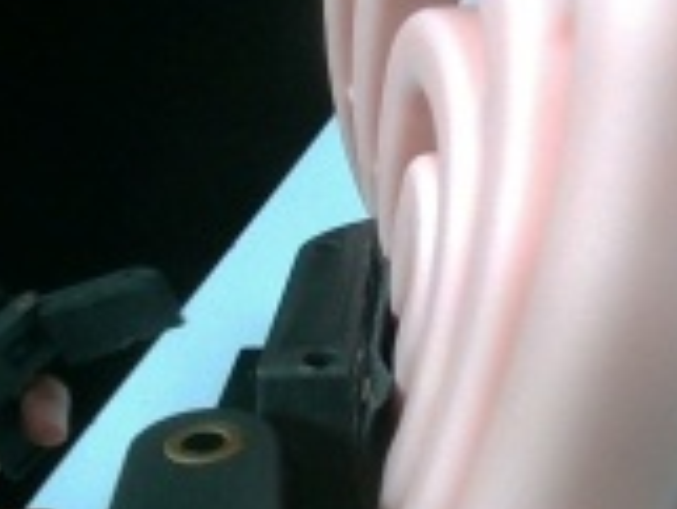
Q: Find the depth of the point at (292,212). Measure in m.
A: 0.530
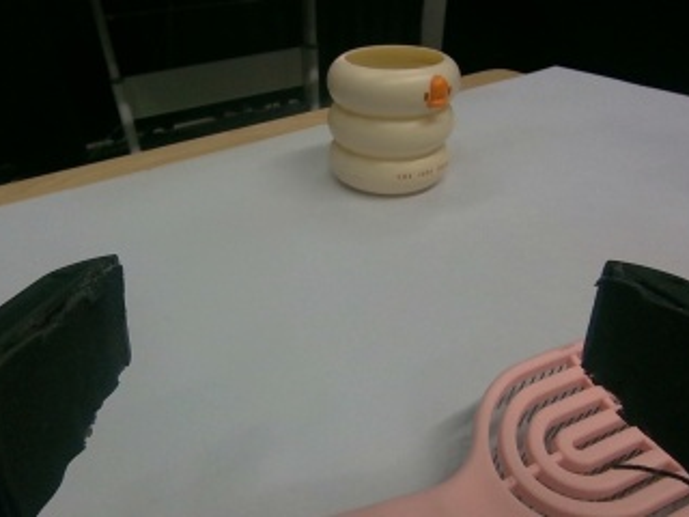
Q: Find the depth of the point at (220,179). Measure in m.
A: 0.419
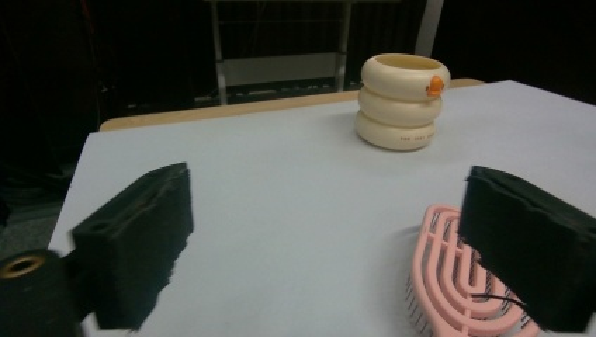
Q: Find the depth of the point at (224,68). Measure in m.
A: 1.714
